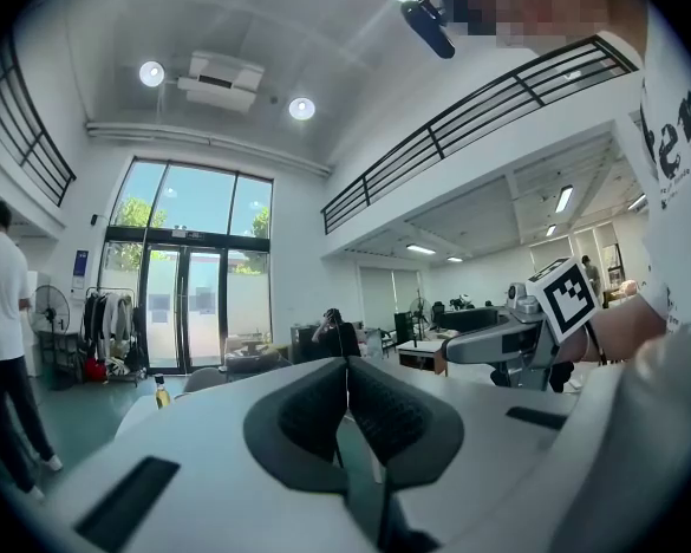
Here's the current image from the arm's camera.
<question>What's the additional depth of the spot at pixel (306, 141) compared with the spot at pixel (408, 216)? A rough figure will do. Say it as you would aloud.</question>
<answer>one hundred seventy-one centimetres</answer>
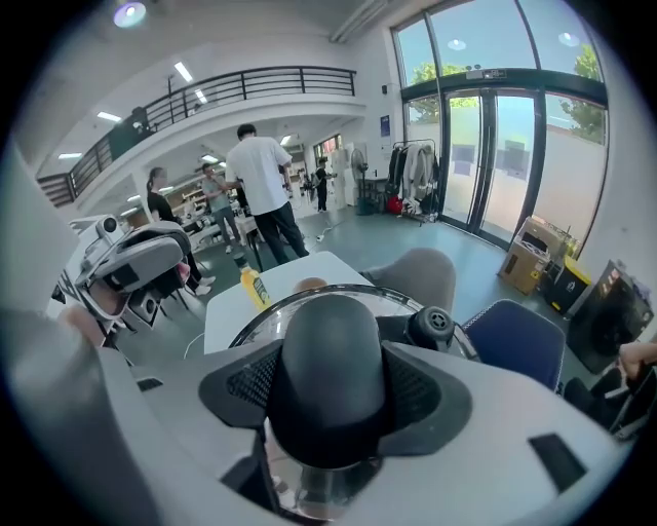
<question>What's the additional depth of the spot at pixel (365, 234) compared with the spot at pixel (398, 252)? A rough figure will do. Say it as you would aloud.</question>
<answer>sixty-three centimetres</answer>
